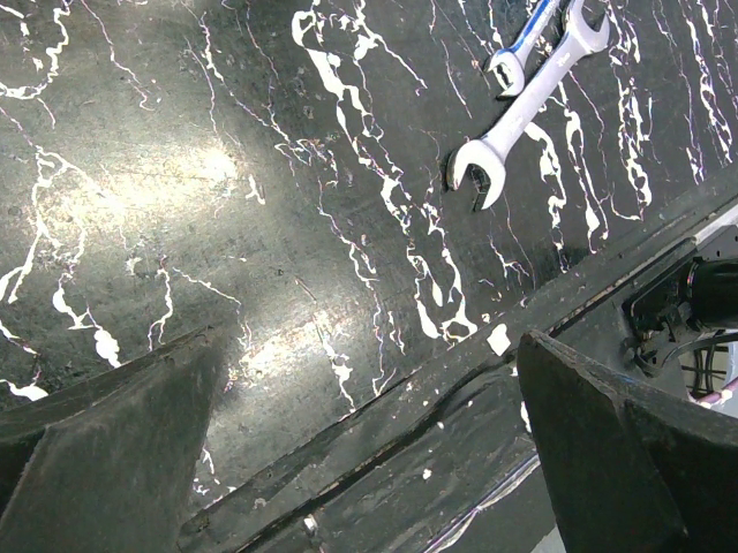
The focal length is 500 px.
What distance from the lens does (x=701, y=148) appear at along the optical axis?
480 millimetres

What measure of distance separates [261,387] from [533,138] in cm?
25.9

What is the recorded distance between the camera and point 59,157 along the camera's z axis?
8.52 inches

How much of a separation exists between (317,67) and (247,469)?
21.8 cm

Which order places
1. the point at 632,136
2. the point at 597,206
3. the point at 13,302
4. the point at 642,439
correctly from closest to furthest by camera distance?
1. the point at 642,439
2. the point at 13,302
3. the point at 597,206
4. the point at 632,136

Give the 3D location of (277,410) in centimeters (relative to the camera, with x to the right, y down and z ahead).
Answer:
(-4.7, 7.0, 25.8)

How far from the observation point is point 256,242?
0.844ft

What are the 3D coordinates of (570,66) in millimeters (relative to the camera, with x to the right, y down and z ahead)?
(153, -160, 376)

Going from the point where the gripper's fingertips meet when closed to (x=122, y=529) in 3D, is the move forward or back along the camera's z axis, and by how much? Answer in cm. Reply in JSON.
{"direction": "back", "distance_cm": 5.7}

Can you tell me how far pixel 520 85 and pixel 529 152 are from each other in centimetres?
4.7

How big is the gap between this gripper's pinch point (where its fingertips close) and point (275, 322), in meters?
0.121

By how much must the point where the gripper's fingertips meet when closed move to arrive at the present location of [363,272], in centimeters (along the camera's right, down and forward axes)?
(-0.3, -2.1, 13.8)

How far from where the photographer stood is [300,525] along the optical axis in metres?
0.264

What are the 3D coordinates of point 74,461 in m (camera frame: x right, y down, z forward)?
(-0.046, 0.029, 0.078)

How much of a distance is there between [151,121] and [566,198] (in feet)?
0.953

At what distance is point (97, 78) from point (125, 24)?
3.0 centimetres

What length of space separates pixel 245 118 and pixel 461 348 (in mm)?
192

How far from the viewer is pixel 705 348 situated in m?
0.456

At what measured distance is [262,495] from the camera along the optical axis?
256 millimetres

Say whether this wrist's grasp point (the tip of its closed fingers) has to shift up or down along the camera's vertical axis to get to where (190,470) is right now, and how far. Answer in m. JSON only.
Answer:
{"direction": "down", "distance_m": 0.031}

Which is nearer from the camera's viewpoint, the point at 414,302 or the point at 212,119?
the point at 212,119

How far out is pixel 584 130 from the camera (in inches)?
15.43

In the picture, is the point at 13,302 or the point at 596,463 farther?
the point at 13,302

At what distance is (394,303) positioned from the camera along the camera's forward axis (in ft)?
0.972

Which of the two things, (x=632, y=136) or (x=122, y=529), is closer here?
(x=122, y=529)

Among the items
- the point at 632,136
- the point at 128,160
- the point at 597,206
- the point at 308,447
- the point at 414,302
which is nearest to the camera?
the point at 128,160

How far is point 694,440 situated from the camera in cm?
6.9
